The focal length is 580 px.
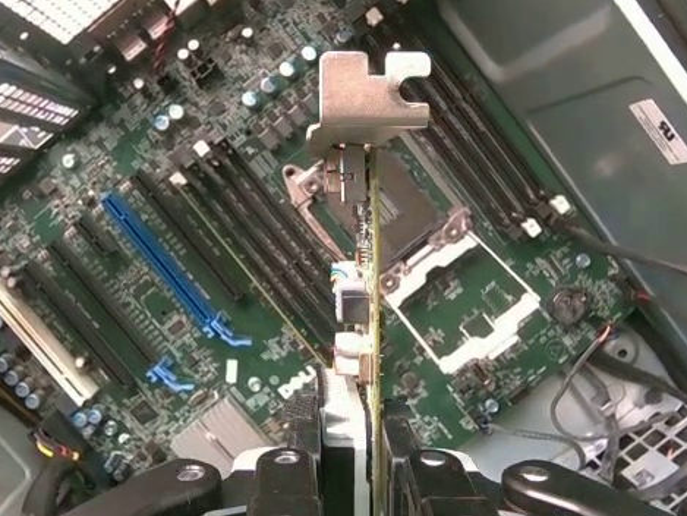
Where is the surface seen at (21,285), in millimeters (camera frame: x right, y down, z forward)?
(-181, 15, 315)

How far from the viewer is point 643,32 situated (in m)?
0.183

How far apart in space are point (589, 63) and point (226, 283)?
0.209 meters

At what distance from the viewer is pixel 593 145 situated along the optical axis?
0.283 meters

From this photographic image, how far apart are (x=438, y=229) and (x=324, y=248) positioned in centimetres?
6.7

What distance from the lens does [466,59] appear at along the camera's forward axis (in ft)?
1.066

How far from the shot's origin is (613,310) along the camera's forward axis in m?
0.349

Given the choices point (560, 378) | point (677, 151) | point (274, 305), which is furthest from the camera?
point (560, 378)

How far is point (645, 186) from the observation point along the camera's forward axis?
0.268 metres

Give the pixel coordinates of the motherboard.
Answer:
[128, 198]

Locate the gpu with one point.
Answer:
(371,266)

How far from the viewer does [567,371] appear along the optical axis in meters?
0.354

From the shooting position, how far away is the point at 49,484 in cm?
27.0

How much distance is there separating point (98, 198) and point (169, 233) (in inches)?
1.75

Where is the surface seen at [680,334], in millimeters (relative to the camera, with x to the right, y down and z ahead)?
(197, 45, 347)

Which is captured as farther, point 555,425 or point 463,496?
point 555,425

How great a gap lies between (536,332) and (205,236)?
20.1cm

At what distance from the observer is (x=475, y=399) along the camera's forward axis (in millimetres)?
347

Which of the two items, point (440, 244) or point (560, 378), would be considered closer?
point (440, 244)

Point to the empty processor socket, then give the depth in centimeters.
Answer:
(457, 293), 34.0 centimeters
